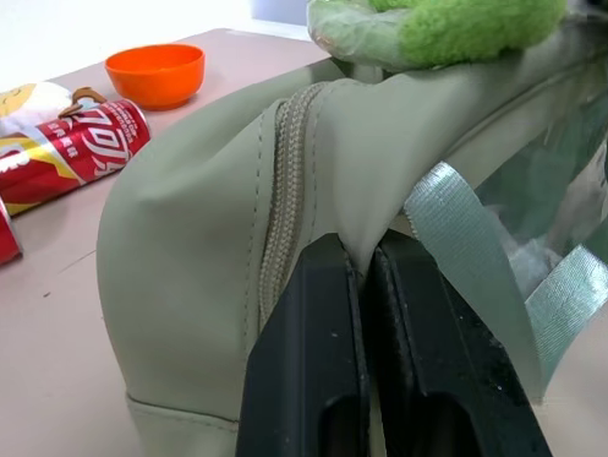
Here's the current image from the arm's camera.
Need depth of point column 25, row 308 from the camera. A rough figure will do. Tell me briefly. Answer: It's 11 inches away.
Which of the two, point column 465, row 179 or point column 482, row 349, is further from the camera? Tell me briefly. Answer: Point column 465, row 179 is deeper.
Give the depth of point column 246, row 335 relative to the camera. A rough figure will do. Tell me briefly. Answer: Looks like 5 inches.
camera to point column 326, row 208 distance pls
A rough figure will do. Tell me briefly. Answer: Its depth is about 4 inches.
